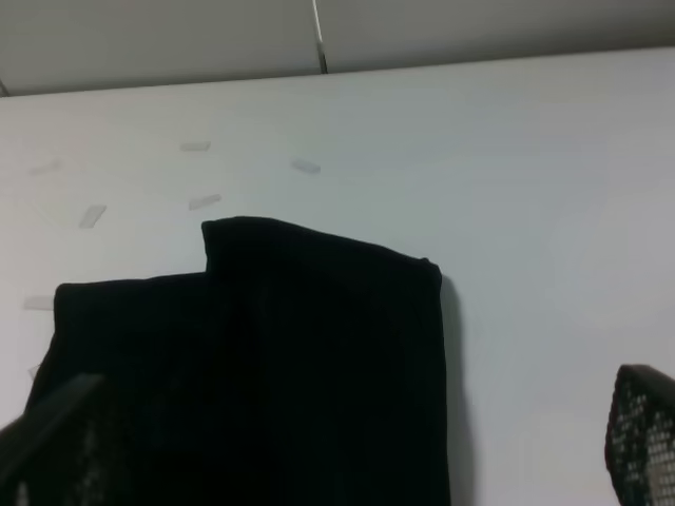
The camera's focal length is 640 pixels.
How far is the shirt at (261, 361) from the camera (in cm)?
47.5
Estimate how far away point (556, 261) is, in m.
0.53
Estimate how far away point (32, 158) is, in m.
0.71
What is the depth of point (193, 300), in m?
0.50
